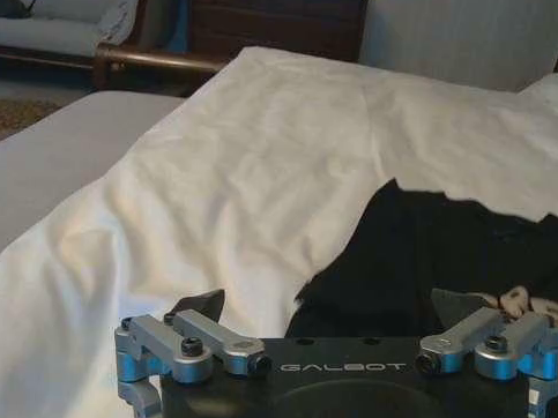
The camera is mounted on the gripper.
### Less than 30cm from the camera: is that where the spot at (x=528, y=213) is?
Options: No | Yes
No

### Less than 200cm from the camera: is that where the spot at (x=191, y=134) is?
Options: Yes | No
Yes

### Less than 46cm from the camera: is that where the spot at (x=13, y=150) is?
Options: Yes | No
No

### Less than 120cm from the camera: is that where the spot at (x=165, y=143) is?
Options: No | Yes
Yes

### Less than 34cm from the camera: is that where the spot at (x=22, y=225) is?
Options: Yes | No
No

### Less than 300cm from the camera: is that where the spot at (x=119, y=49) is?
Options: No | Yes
Yes

